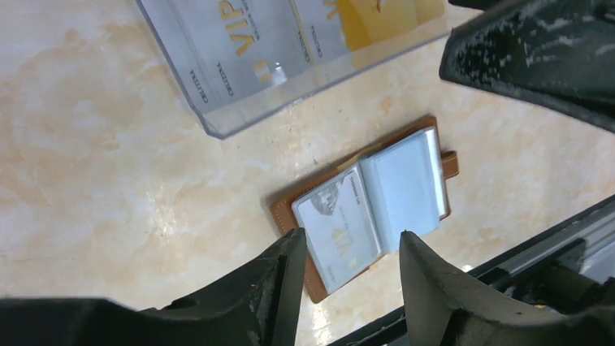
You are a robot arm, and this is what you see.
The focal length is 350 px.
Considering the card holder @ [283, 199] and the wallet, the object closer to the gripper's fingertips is the card holder.
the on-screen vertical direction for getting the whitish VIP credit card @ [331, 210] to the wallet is up
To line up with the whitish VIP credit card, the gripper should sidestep left.
